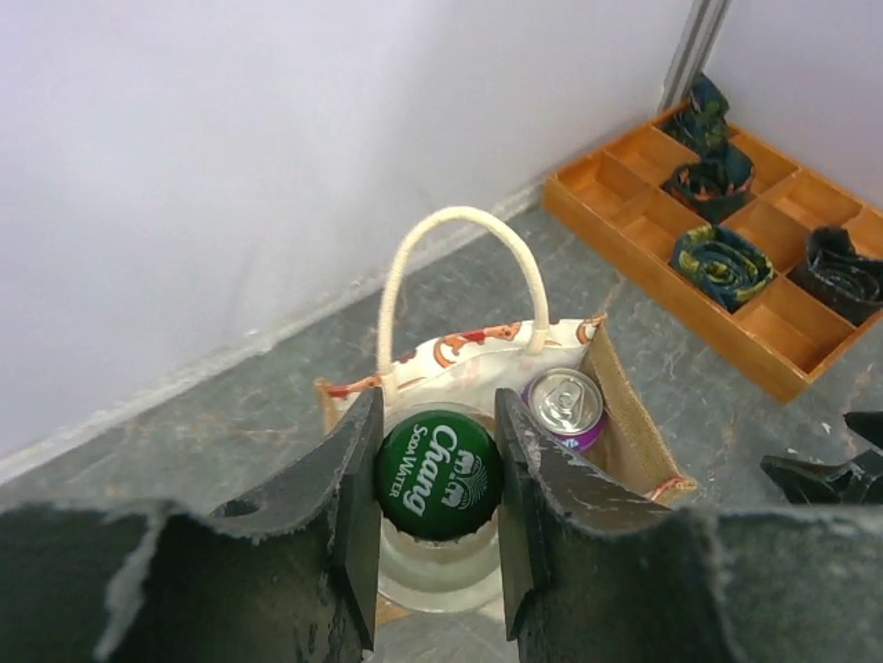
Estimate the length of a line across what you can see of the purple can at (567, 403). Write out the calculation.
Physical size ≈ 6.0 cm
Edges: (540, 375), (599, 435)
Apparent size = √((599 - 540)² + (435 - 375)²) = 84 px
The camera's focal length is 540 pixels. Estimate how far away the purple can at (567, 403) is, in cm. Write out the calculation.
Depth = focal length · physical size / apparent size = 540 · 6.0 / 84 = 38.6 cm
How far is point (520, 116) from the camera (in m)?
0.556
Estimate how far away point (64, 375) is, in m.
0.442
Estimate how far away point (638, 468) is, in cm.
35.4
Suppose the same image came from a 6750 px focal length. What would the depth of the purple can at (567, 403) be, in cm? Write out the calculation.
Depth = focal length · physical size / apparent size = 6750 · 6.0 / 84 = 482.1 cm
